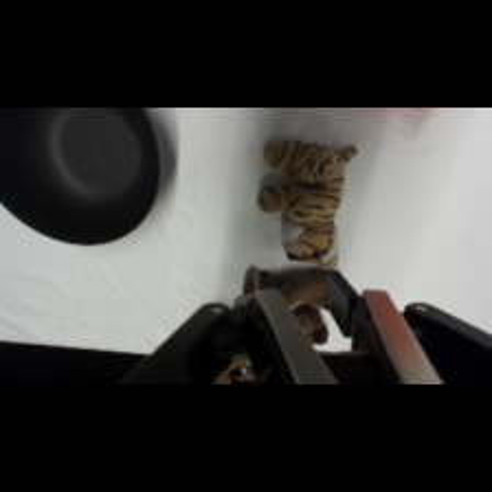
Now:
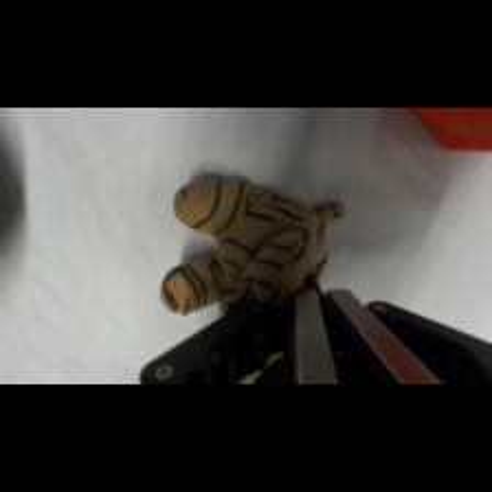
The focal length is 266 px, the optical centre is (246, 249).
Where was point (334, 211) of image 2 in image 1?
[353, 150]
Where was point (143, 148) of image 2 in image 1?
[243, 127]
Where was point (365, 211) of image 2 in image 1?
[367, 151]
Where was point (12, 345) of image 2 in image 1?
[163, 257]
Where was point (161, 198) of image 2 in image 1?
[252, 155]
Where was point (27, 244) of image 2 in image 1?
[176, 191]
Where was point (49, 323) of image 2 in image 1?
[186, 240]
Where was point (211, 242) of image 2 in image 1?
[280, 178]
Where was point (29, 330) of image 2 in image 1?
[174, 245]
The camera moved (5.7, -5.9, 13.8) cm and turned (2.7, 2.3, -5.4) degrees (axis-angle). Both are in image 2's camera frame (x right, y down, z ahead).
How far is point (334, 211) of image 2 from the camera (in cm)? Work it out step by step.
In image 1: (353, 150)
Lens distortion: small
With the camera's turn undone = (353, 150) rotated by (-2.7, -2.3, 5.4) degrees = (347, 175)
Shift in y = 175 - 211 = -36 px
Pixels from centre = 175 - 249 = -74 px
Depth = (focal length * move down - pixels from centre * move ahead) / shift = (266 * (-5.9) - (-74) * 13.8) / (-36) = (-1569.4 - (-1021.2)) / (-36) = -548.2 / (-36) = 15.2 cm
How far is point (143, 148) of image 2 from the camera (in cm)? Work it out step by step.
In image 1: (243, 127)
Lens distortion: small
With the camera's turn undone = (243, 127) rotated by (-2.7, -2.3, 5.4) degrees = (243, 142)
Shift in x = 243 - 143 = 100 px
Pixels from centre = 243 - 246 = -3 px
Depth = (focal length * move right - pixels from centre * move ahead) / shift = (266 * 5.7 - (-3) * 13.8) / 100 = (1516.2 - (-41.4)) / 100 = 1557.6 / 100 = 15.6 cm
